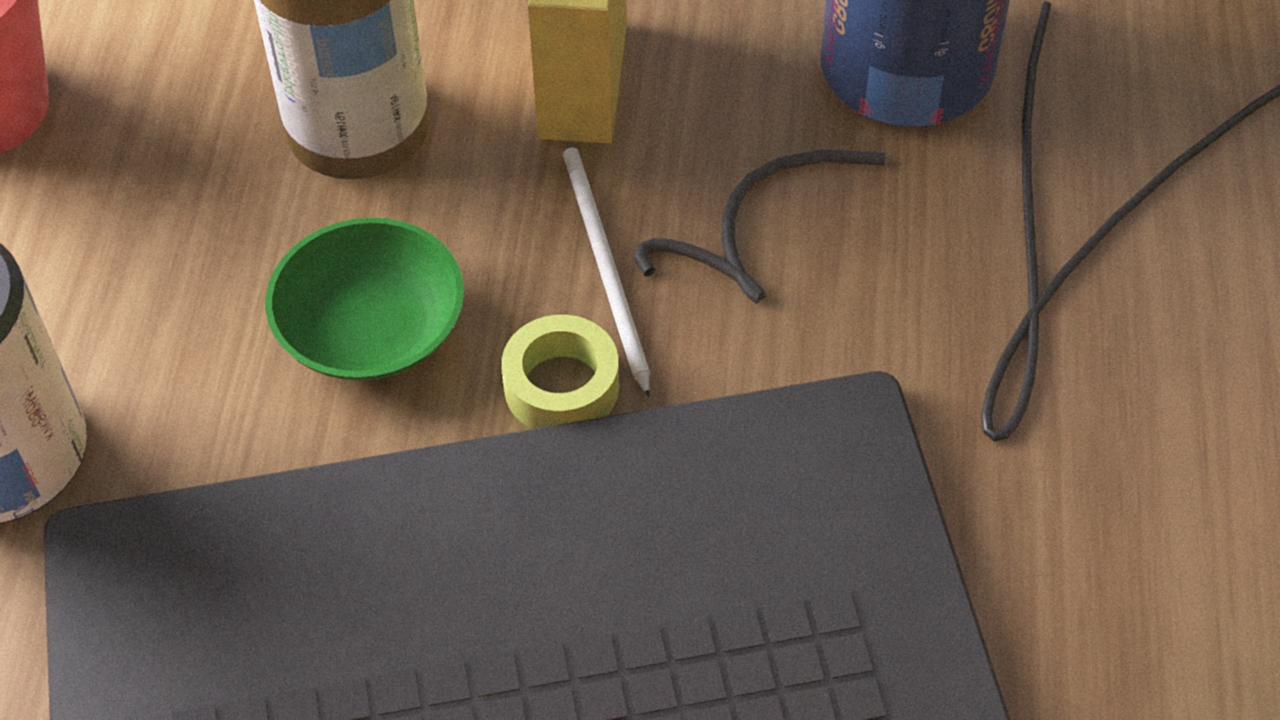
(1) Checking: how far is the pen at (607, 269) from my camera right now?
Options: 0.880 m | 0.505 m | 1.534 m
Solution: 0.880 m
(2) What depth would a depth sensor at the camera report for the box at (577, 67)?
Options: 0.889 m | 0.490 m
Solution: 0.889 m
(3) How far is the spot at pixel (421, 466) from me, looking through this camera?
Options: 1.160 m | 0.817 m
Solution: 0.817 m
(4) Camera-to-spot at pixel (118, 662) range?
Options: 0.768 m | 1.281 m
Solution: 0.768 m
